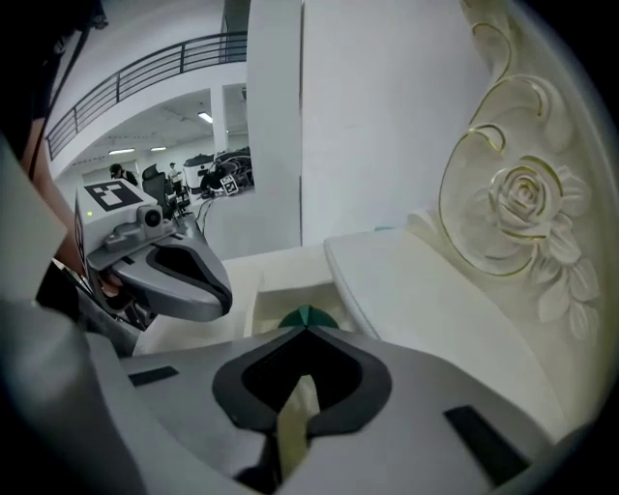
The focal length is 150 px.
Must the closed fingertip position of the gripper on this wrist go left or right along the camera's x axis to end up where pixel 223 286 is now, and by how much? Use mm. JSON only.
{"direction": "left", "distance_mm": 61}

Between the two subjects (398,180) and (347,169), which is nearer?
(398,180)

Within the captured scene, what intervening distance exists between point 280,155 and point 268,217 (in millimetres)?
334

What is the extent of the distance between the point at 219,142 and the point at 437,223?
3047mm

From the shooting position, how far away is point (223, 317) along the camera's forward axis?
0.583ft

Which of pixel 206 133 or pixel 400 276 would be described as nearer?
pixel 400 276

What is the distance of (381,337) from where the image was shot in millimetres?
76

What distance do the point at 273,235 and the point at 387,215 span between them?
71.4 centimetres

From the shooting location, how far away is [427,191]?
163 mm

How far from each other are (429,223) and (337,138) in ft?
1.178

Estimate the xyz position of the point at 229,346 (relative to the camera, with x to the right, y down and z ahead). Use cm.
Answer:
(-4.3, 5.0, 6.5)

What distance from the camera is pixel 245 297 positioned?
0.206 meters

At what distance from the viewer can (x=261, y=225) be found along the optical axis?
0.813 m

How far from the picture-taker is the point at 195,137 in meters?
2.568

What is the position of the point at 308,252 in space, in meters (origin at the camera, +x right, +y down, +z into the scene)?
(-0.004, 0.001, 0.293)

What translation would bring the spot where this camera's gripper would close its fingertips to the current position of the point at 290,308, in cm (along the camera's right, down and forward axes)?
(-1.5, 1.0, 5.1)

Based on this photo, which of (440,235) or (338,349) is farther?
(440,235)

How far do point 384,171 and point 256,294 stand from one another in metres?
0.283

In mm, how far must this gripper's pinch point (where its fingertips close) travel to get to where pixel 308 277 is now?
133

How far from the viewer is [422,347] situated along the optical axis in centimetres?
6.8

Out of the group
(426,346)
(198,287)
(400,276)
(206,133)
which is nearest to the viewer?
(426,346)

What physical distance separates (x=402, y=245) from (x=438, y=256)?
4.4cm

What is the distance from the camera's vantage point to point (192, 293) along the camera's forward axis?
85mm

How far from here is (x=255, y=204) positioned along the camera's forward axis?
739mm

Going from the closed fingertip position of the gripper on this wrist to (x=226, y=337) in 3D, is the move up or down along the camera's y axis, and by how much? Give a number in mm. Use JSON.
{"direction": "down", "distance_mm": 54}

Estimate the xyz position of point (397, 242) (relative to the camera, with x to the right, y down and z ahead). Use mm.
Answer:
(106, -13, 163)

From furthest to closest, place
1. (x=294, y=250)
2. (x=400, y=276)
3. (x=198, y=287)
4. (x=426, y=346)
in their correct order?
1. (x=294, y=250)
2. (x=400, y=276)
3. (x=198, y=287)
4. (x=426, y=346)
